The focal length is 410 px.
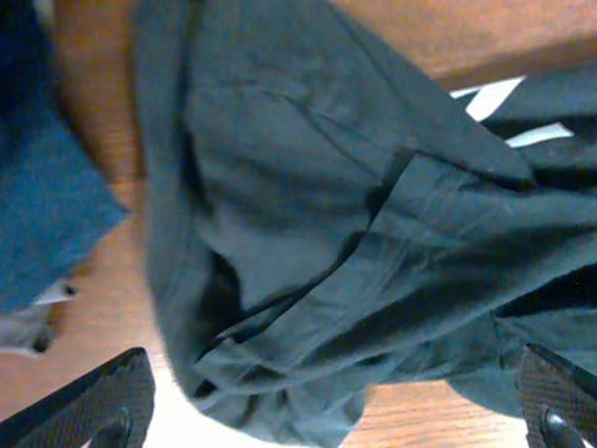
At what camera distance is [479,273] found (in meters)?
0.18

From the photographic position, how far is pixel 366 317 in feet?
0.64

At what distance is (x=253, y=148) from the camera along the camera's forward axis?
197 mm

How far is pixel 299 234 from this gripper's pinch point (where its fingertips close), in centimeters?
10.2

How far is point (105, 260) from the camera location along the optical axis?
274mm

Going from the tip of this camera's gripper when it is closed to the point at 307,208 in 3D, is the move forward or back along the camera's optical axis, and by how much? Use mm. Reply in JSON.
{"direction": "forward", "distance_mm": 101}

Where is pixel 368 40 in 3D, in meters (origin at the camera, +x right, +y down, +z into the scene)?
(0.035, -0.090, 0.195)

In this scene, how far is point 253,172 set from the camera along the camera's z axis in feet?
0.65

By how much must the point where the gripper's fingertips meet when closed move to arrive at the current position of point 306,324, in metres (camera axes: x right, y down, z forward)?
(-0.004, 0.015, 0.102)

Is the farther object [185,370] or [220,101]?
[185,370]

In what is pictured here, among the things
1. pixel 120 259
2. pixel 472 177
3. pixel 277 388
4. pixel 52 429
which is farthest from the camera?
pixel 120 259

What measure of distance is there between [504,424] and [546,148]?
17.4 cm

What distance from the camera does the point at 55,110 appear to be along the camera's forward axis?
0.621ft

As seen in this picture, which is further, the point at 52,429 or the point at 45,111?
the point at 45,111

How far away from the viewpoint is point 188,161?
0.728ft

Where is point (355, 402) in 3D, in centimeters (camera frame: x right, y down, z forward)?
(3.4, 10.7, 23.9)

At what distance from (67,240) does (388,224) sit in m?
0.16

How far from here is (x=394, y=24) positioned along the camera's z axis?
20.0cm

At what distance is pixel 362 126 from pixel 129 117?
0.462 ft

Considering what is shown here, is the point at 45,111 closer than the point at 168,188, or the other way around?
the point at 45,111

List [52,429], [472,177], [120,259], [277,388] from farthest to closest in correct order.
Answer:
[120,259] > [277,388] > [472,177] > [52,429]

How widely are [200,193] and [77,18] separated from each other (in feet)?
0.42

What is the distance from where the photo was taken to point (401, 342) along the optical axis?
0.19 metres

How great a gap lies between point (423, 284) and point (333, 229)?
0.170 feet

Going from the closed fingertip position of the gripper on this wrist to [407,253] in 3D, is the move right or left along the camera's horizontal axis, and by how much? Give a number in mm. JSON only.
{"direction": "right", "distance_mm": 46}

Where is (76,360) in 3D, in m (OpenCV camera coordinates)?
(-0.156, 0.097, 0.301)
